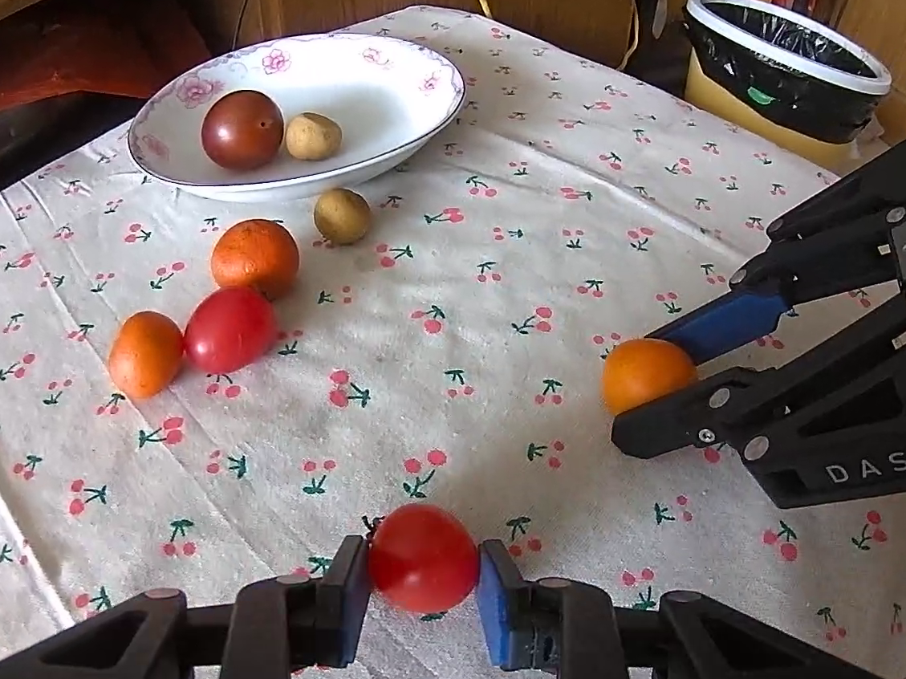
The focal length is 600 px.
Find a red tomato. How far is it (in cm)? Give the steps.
Pixel: (423, 557)
Edges: (423, 504), (423, 615)
Size in the image = 615 - 504 = 111 px
True size ~ 2.8 cm
Distance from the camera = focal length * true size / size in the image = 600 * 2.8 / 111 = 15.1 cm
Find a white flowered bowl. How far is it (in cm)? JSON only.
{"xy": [404, 96], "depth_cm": 31.4}
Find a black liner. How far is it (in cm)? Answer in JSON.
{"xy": [788, 66], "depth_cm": 43.0}
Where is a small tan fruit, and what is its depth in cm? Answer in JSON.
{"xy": [312, 136], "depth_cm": 26.8}
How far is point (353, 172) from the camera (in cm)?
24.0
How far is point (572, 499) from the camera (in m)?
0.182
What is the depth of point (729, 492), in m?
0.181
